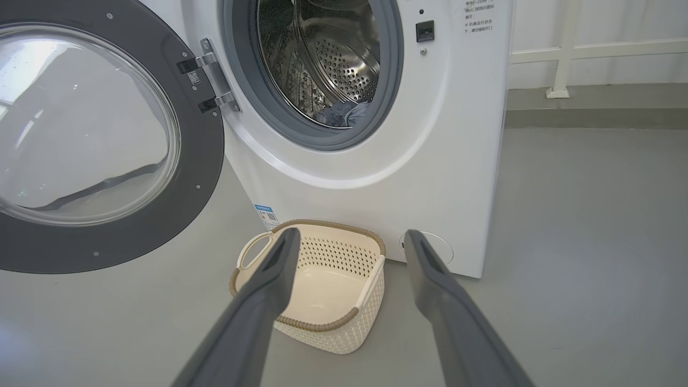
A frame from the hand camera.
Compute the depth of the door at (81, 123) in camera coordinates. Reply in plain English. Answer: Along the camera's viewing axis, the door at (81, 123) is 0.365 metres out.
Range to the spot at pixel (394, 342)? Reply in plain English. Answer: The camera is separated from the spot at pixel (394, 342) by 0.453 metres.
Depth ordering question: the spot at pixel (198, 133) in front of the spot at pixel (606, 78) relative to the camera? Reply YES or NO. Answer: YES
